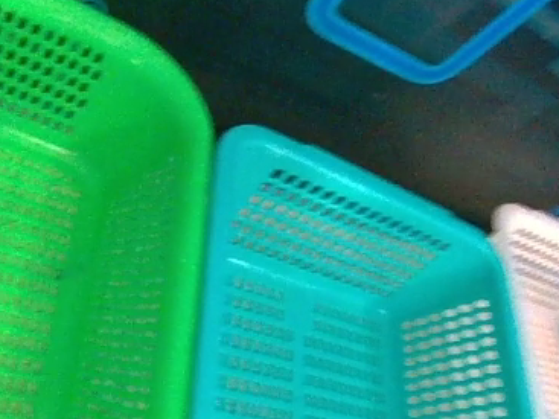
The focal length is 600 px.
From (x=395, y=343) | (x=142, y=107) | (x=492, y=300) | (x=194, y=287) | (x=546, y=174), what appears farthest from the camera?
(x=546, y=174)

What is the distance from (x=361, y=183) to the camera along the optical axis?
40.6 cm

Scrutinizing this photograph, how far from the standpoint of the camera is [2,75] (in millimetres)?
357

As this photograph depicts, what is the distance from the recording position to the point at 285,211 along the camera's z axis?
41.6cm

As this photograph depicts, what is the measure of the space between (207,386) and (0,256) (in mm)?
158

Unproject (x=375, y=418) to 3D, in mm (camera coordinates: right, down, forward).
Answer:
(74, 162, 451)

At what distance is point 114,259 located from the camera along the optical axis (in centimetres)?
34.9

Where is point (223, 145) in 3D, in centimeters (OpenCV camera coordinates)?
(-3.3, -3.7, 35.1)

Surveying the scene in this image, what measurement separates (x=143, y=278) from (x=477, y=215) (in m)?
0.416

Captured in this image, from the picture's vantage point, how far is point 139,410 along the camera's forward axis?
0.270 m

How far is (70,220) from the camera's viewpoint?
0.380 metres

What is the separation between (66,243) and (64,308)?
0.142 feet

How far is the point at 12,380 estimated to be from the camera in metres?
0.318

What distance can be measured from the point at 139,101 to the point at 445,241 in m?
0.249

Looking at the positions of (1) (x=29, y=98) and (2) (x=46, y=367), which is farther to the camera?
(1) (x=29, y=98)

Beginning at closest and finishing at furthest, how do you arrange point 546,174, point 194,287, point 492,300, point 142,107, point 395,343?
point 194,287 < point 142,107 < point 492,300 < point 395,343 < point 546,174

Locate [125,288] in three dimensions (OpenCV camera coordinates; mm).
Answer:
(-85, 44, 327)

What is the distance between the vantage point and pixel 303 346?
0.444 meters

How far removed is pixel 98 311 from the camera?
1.109 ft

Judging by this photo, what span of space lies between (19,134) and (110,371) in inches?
6.77

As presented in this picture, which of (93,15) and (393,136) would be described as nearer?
(93,15)

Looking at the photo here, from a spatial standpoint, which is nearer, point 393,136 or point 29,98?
point 29,98

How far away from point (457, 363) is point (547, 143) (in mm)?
214
